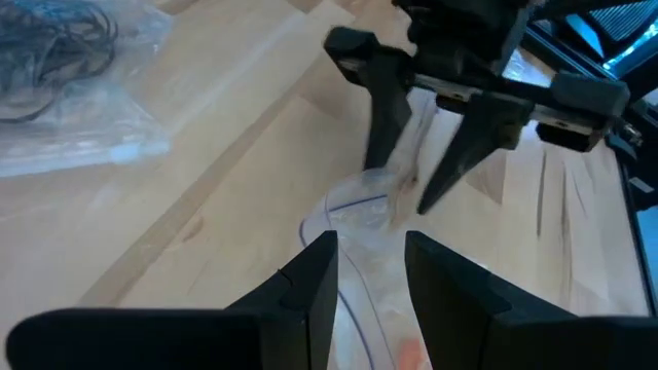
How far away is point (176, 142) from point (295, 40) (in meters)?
0.166

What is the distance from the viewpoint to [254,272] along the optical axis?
0.664 feet

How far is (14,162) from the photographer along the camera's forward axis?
170 millimetres

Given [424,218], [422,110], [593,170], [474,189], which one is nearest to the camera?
[424,218]

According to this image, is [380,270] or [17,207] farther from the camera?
[380,270]

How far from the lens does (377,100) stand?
0.725 ft

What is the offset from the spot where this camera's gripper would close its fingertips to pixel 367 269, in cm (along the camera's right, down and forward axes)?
(1.5, 3.8, 12.2)

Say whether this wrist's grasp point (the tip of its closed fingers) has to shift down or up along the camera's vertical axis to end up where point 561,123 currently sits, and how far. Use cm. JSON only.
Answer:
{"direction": "up", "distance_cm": 5.4}

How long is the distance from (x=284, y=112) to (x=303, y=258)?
0.689ft

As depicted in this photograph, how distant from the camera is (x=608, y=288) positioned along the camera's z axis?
32.4 cm

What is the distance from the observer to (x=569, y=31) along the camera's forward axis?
568 mm

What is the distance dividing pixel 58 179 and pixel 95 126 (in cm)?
3.5

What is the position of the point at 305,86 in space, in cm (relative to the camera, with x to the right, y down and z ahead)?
(-2.3, -9.1, 29.7)

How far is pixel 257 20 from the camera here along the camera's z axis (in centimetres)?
31.5

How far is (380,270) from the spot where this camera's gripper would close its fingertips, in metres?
0.135

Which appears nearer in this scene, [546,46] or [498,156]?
[498,156]

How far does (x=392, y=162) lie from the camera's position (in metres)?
0.292

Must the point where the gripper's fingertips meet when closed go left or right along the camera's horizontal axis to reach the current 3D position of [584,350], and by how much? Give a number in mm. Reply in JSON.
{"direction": "right", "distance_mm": 19}

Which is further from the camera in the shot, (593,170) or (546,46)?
(546,46)

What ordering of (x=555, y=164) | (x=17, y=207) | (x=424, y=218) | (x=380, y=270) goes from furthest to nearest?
(x=555, y=164), (x=424, y=218), (x=380, y=270), (x=17, y=207)

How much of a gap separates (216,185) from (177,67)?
0.344 feet

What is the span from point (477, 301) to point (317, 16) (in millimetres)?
362

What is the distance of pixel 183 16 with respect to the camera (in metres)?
0.280

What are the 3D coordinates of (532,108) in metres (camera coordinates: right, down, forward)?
(0.108, -0.043, 0.179)

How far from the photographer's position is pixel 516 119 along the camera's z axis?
0.604 ft

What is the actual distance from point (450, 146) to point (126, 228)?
0.193 m

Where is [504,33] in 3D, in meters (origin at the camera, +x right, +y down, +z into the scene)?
(0.101, -0.091, 0.194)
